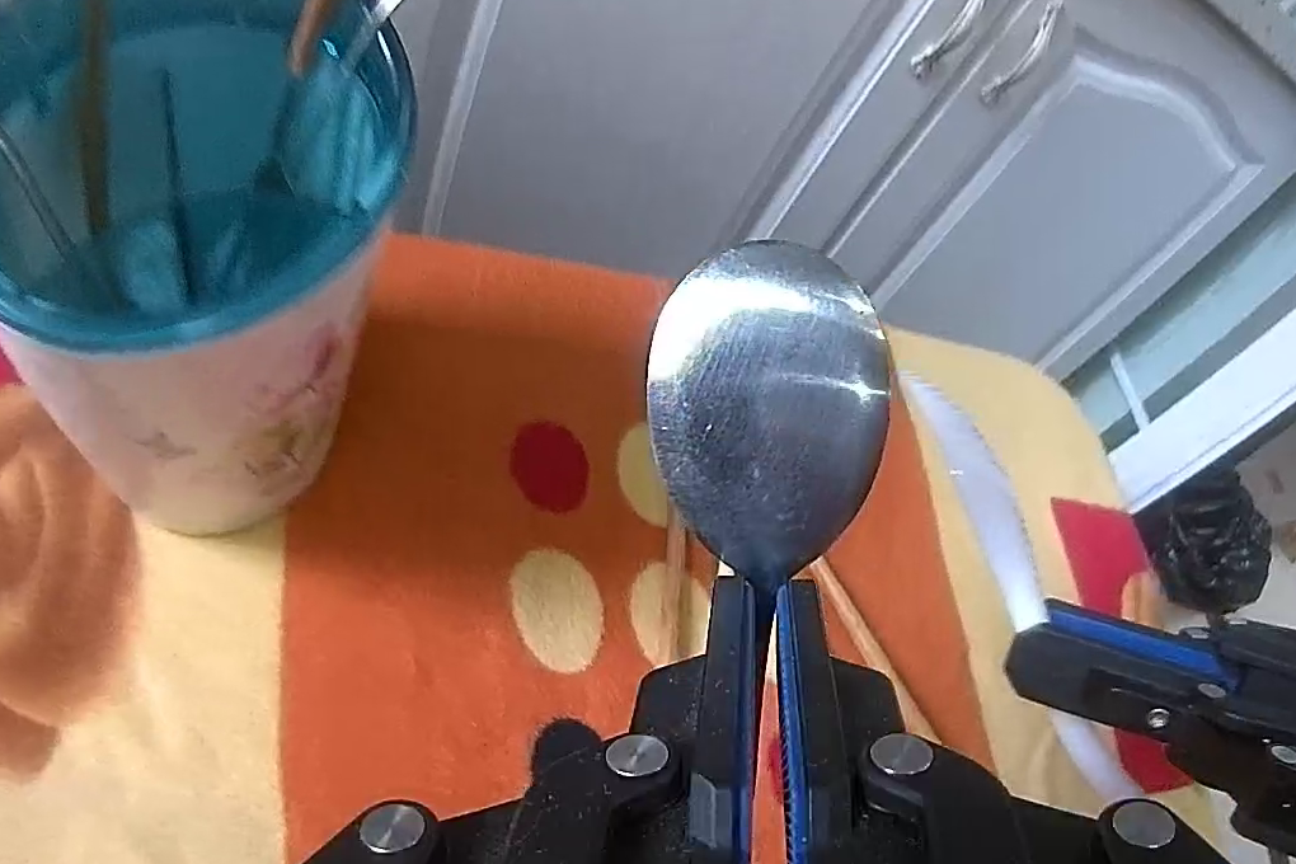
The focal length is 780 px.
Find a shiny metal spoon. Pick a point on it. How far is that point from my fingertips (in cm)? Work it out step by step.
Where the fingertips would meet: pixel (755, 622), depth ~ 13.1 cm
Shiny metal spoon: pixel (765, 352), depth ~ 11.6 cm
Forward = object depth - fingertip depth = 11.6 - 13.1 = -1.5 cm
Right of the fingertips ~ 0.1 cm
Down from the fingertips ~ -4.5 cm
Straight-line distance = sqrt(forward**2 + right**2 + down**2) = sqrt((-1.5)**2 + 0.1**2 + (-4.5)**2) = 4.7 cm
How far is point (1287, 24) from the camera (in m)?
0.492
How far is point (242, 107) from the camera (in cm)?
17.0
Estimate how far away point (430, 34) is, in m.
0.466
